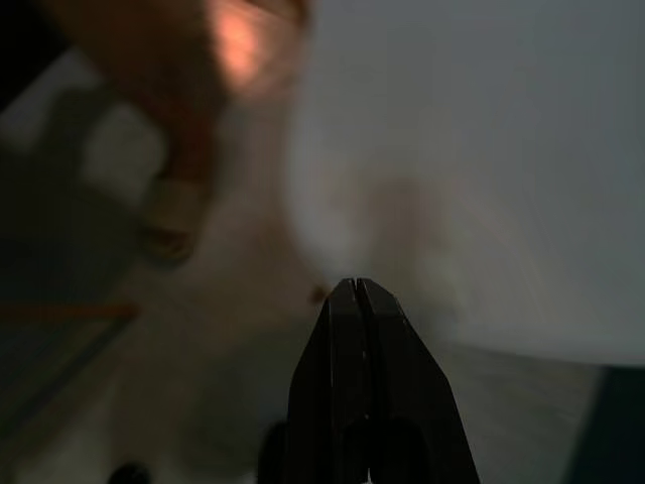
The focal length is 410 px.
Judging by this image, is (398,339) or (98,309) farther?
(98,309)

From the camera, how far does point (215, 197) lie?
0.840 meters

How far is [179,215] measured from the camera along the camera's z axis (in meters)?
0.788

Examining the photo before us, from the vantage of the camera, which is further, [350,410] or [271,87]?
[271,87]

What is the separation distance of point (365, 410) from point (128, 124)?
97.7cm

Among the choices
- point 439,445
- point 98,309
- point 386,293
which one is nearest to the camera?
point 439,445

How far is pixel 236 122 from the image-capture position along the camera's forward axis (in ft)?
2.834

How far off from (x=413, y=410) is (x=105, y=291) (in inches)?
34.58

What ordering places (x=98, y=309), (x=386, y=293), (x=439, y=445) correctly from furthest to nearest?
(x=98, y=309) > (x=386, y=293) > (x=439, y=445)

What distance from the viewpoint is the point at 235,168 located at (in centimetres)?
84.8

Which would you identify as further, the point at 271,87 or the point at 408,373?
the point at 271,87

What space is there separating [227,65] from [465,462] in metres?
0.890

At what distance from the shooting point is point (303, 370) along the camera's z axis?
0.259 ft

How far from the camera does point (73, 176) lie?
879 mm

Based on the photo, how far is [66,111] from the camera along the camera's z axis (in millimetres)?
934

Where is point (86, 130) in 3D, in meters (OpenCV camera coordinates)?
(-0.528, -0.237, 0.908)

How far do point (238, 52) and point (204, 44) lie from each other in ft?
0.351

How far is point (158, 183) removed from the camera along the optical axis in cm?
80.7

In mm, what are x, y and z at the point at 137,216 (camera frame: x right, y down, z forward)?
(-382, -43, 842)

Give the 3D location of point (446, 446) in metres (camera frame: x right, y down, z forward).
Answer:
(0.019, 0.032, 0.063)

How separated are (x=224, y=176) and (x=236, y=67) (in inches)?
9.67

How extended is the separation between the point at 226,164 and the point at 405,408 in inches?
32.66

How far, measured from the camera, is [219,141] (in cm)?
85.6
